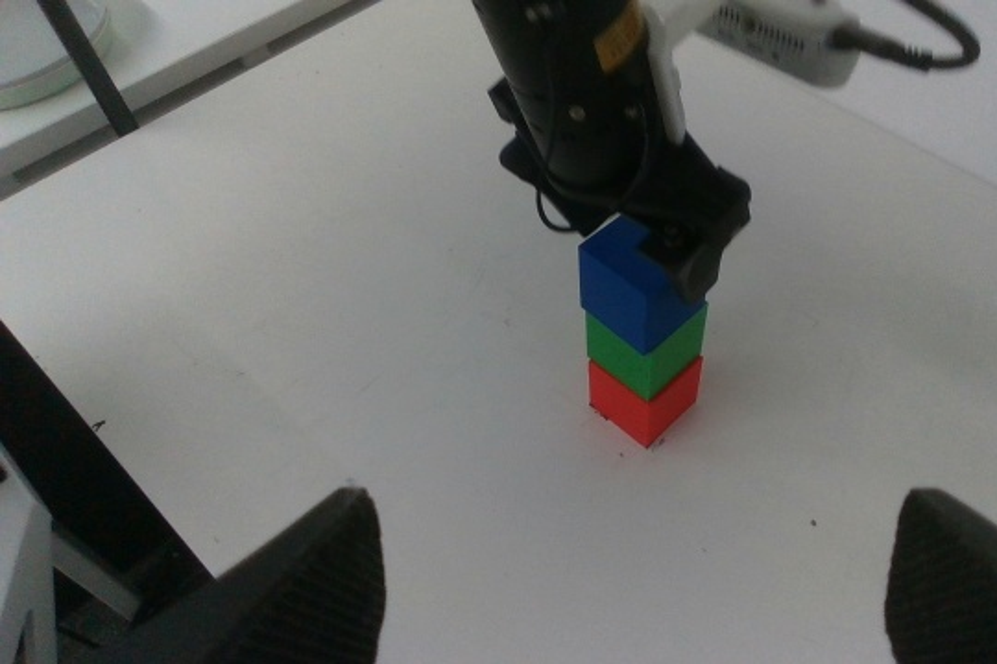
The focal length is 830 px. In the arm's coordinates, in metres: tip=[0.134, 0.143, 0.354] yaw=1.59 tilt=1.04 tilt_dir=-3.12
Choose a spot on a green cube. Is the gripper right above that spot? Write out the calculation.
Green cube: pixel (647, 371)
Going straight down, the gripper lands: below the picture
Error right in the picture: about 0.023 m
Error up in the picture: about 0.226 m
Picture right, in the arm's axes = (cos(yaw), sin(yaw)) = (cos(1.59), sin(1.59)) = (-0.019, 1.000)
Picture up, in the arm's axes = (-sin(yaw), cos(yaw)) = (-1.000, -0.019)
Move = error right * picture right + error up * picture up = 0.023 * (-0.019, 1.000) + 0.226 * (-1.000, -0.019) = (-0.226, 0.019) m
Target = tip + move = (0.134, 0.143) + (-0.226, 0.019) = (-0.092, 0.162) m
Distance to move = sqrt((-0.226)^2 + 0.019^2) = 0.227 m
Lined up (within 0.02 m)? 0.227 >= 0.02, so no
